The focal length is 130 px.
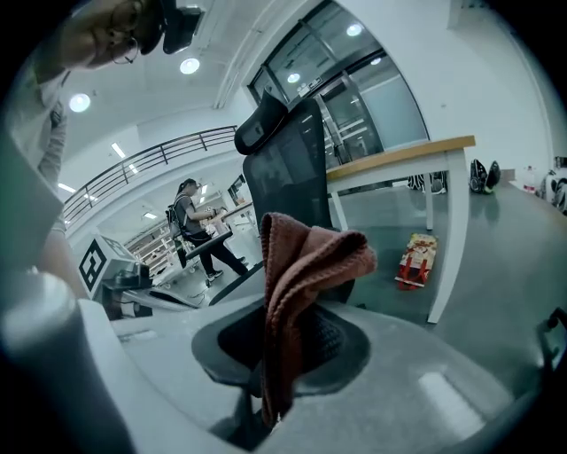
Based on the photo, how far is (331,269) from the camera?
0.076 metres

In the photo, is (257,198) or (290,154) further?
(257,198)

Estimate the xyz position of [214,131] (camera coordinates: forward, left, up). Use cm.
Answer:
(359.7, 231.8, 324.5)

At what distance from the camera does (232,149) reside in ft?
12.146

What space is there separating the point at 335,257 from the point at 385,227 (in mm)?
1523

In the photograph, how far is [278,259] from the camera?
88 millimetres

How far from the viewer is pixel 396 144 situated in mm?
1727

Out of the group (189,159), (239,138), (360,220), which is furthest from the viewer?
(189,159)

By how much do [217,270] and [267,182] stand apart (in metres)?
2.091

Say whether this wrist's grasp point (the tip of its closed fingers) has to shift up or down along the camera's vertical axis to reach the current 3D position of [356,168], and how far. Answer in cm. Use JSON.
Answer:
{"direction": "up", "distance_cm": 21.3}

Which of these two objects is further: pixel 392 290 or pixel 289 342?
pixel 392 290

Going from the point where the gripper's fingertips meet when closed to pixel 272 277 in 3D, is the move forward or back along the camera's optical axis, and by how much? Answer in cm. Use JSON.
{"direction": "back", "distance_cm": 2.1}

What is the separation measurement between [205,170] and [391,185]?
486.5 cm

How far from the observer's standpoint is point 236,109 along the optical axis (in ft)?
11.430

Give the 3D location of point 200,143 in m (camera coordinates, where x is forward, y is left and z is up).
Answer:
(3.384, 2.627, 2.695)

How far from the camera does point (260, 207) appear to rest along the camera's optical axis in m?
0.651

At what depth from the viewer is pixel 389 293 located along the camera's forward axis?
25.39 inches

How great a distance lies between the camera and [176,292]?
1.943m

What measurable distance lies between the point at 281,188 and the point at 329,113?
9.919 ft

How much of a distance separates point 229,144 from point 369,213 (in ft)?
15.236

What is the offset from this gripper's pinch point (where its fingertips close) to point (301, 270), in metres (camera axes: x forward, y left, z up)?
(-0.030, -0.017, 0.029)

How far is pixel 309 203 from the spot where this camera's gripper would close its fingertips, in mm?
359

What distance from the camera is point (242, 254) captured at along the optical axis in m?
2.351

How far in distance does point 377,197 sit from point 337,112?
1909mm

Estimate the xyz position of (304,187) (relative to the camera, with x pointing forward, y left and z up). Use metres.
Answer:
(0.425, -0.065, 0.136)

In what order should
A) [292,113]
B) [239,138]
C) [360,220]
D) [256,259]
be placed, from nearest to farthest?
[292,113], [239,138], [360,220], [256,259]
